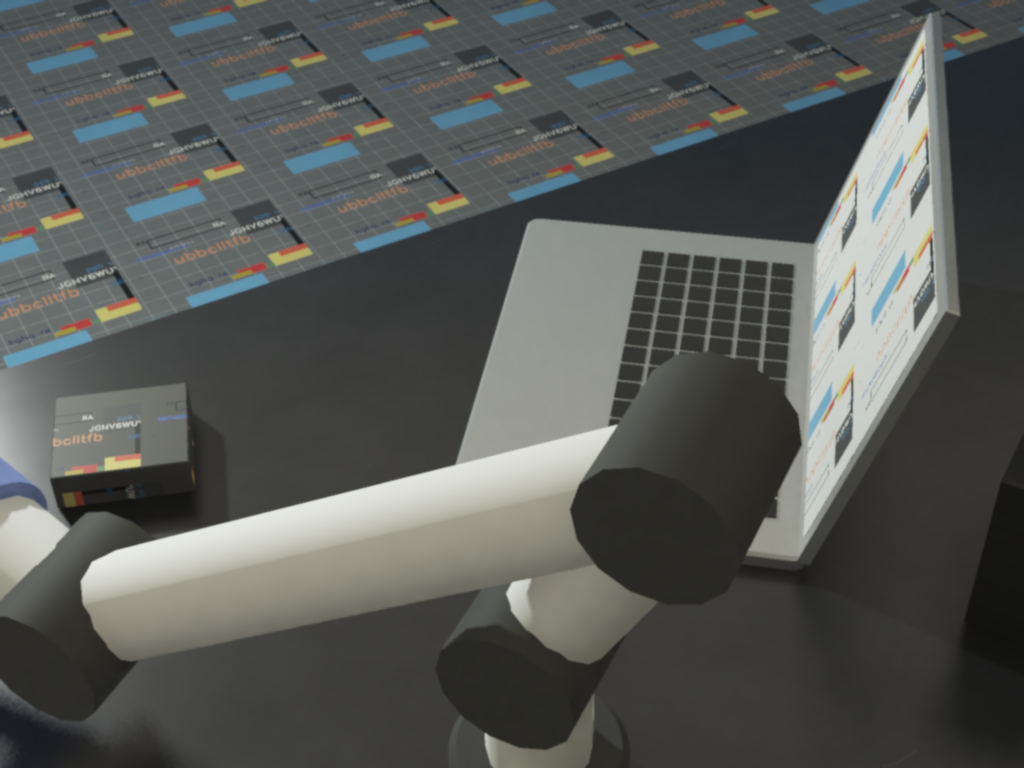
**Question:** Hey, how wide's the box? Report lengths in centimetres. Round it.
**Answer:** It measures about 9 centimeters.

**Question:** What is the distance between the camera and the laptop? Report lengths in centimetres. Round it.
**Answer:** Roughly 111 centimeters.

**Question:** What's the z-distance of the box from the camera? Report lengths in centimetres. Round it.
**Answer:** Looks like 98 centimeters.

